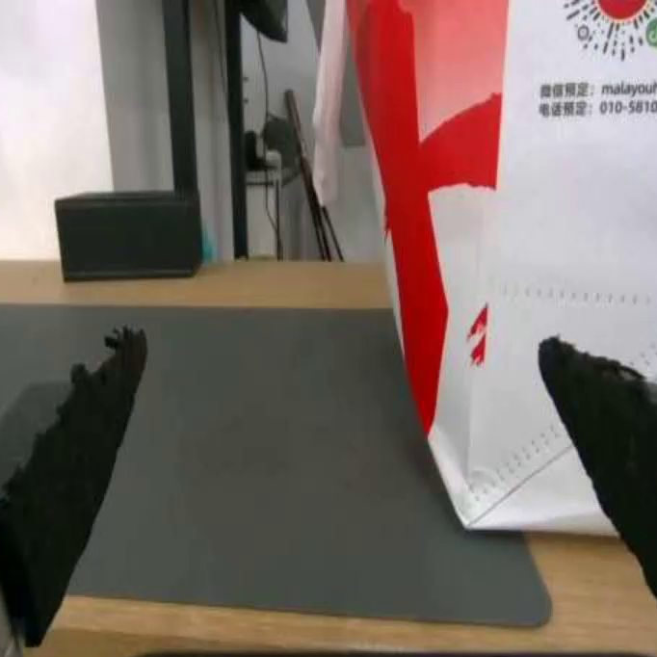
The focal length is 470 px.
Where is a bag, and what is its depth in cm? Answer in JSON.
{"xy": [568, 145], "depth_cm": 19.9}
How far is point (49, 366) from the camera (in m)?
0.46
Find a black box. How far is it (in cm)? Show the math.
Pixel: (116, 234)
Opposite edges: (59, 238), (201, 232)
Size in pixels = sqrt((201 - 59)^2 + (238 - 232)^2) = 142 px
Physical size ≈ 21.2 cm
Depth = focal length * physical size / size in pixels = 470 * 21.2 / 142 = 70.2 cm
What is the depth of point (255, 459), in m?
0.34
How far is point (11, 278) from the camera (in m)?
0.73
